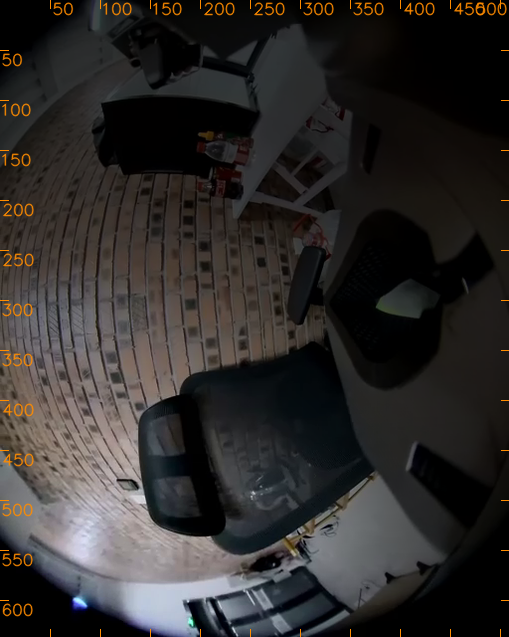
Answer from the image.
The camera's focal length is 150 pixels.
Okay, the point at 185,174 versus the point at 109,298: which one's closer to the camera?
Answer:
The point at 109,298
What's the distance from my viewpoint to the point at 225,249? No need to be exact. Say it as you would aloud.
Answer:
Five hundred seventy-six millimetres
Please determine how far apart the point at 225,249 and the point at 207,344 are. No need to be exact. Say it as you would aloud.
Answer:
Three hundred seventy-seven millimetres
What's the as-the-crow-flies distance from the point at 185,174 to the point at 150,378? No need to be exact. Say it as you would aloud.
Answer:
Eight hundred sixteen millimetres
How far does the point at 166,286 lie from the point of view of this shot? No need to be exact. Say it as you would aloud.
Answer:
Four hundred eighty-three millimetres
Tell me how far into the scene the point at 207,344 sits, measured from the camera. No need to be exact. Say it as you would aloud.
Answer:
Five hundred thirty-five millimetres
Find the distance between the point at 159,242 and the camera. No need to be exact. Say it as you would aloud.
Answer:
Four hundred seventy-two millimetres
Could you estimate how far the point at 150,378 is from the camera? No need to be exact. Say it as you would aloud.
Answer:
Four hundred forty-two millimetres
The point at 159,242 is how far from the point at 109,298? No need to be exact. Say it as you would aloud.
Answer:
Two hundred sixty-one millimetres
